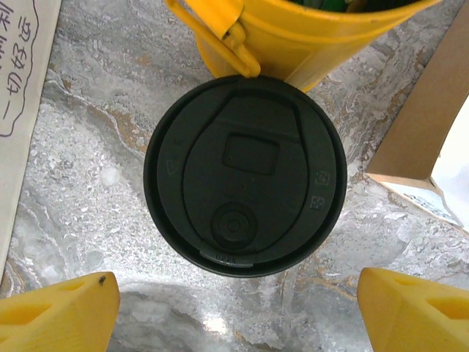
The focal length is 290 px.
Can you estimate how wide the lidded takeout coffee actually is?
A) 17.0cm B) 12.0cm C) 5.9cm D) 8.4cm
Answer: D) 8.4cm
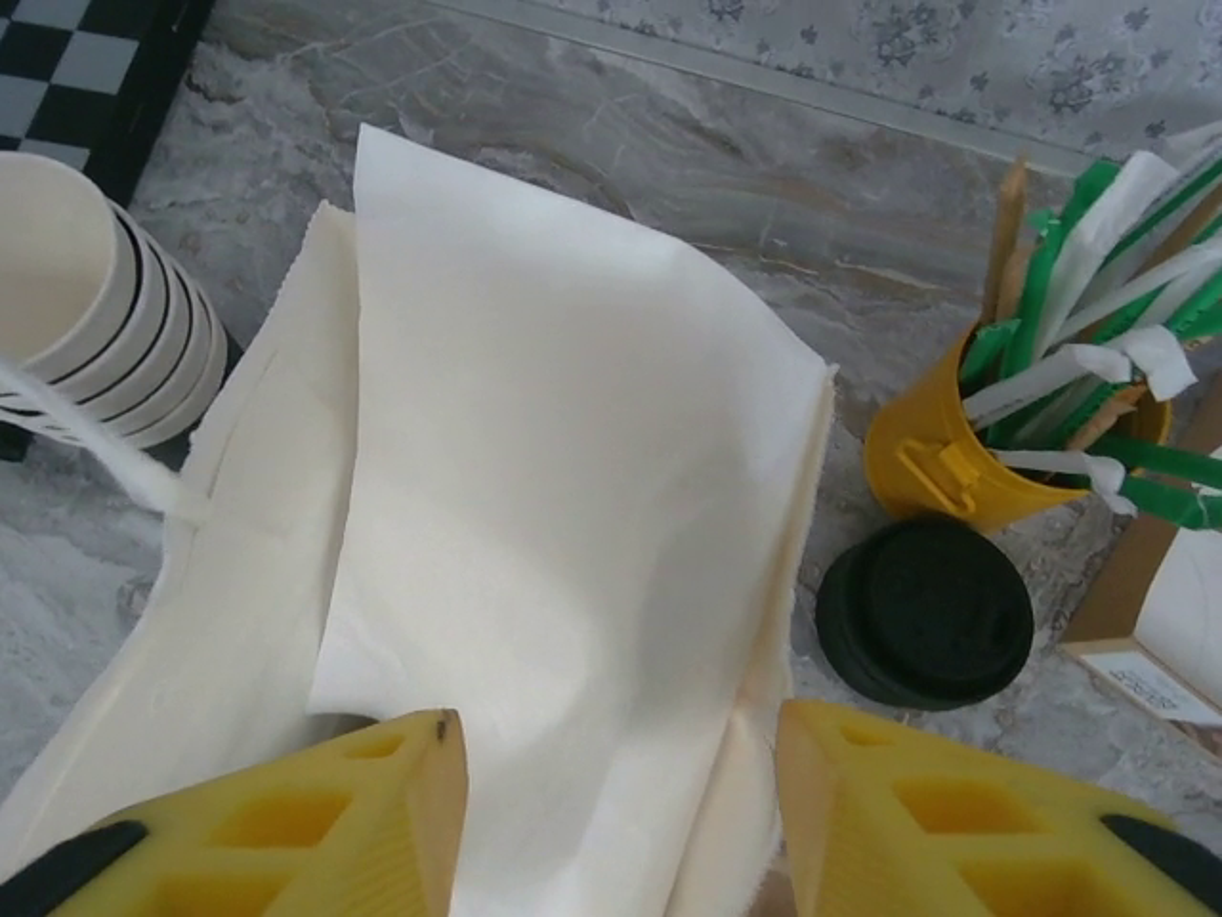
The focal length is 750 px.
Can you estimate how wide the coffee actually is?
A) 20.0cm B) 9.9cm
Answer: B) 9.9cm
